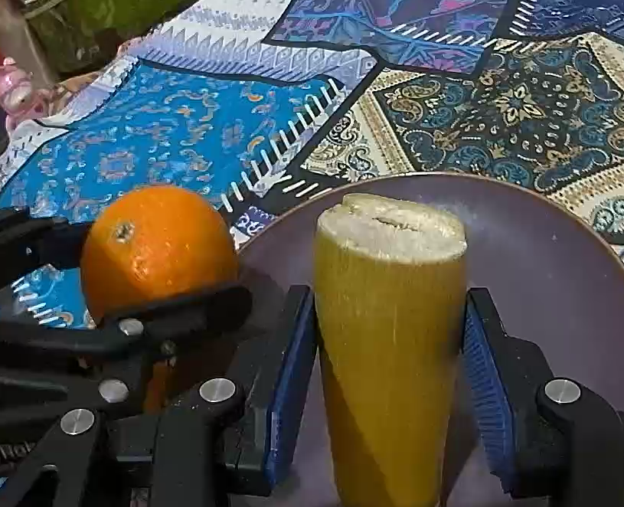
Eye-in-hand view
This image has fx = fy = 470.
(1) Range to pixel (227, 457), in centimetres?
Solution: That's 8 cm.
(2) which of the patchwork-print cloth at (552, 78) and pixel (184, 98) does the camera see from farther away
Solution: My answer is pixel (184, 98).
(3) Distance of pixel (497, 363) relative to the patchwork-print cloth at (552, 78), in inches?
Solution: I'd say 10 in.
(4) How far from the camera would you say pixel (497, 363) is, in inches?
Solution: I'd estimate 3 in.
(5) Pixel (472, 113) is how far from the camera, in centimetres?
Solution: That's 28 cm.
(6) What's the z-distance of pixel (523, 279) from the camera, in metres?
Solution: I'd say 0.19 m.
